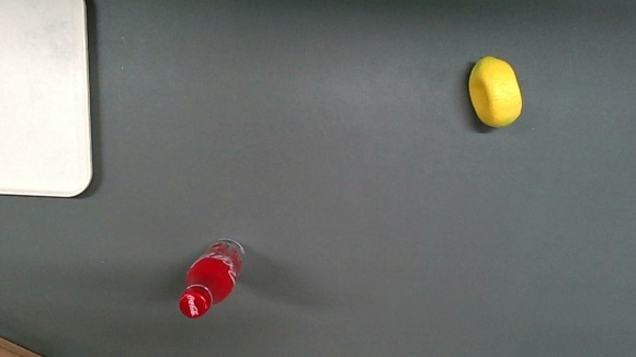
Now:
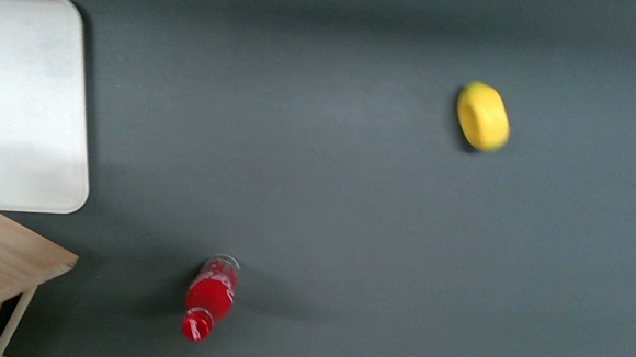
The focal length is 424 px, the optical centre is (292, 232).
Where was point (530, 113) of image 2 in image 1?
[545, 88]
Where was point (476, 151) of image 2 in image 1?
[488, 129]
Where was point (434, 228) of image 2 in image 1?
[446, 210]
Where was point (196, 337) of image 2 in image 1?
[194, 314]
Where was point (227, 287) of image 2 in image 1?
[229, 267]
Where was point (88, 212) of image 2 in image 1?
[91, 196]
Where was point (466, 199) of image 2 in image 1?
[479, 180]
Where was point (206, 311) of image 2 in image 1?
[205, 288]
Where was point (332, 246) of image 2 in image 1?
[339, 230]
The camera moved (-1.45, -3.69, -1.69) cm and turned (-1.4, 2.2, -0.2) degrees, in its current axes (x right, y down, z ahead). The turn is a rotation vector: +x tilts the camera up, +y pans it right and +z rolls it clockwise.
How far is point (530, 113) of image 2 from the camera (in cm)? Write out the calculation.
Same point in image 1: (545, 88)
Lens distortion: small
Corrected for the turn = (545, 88) rotated by (1.4, -2.2, 0.2) degrees = (526, 80)
Disparity in y = 80 - 113 = -33 px
Pixels from centre = 80 - 232 = -152 px
Depth = (focal length * move down - pixels from centre * move ahead) / disparity = (424 * (-3.69) - (-152) * (-1.69)) / (-33) = (-1564.56 - 256.88) / (-33) = -1821.44 / (-33) = 55.2 cm
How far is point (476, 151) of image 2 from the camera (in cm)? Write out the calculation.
Same point in image 1: (488, 129)
Lens distortion: small
Corrected for the turn = (488, 129) rotated by (1.4, -2.2, 0.2) degrees = (470, 120)
Disparity in y = 120 - 151 = -31 px
Pixels from centre = 120 - 232 = -112 px
Depth = (focal length * move down - pixels from centre * move ahead) / disparity = (424 * (-3.69) - (-112) * (-1.69)) / (-31) = (-1564.56 - 189.28) / (-31) = -1753.84 / (-31) = 56.6 cm
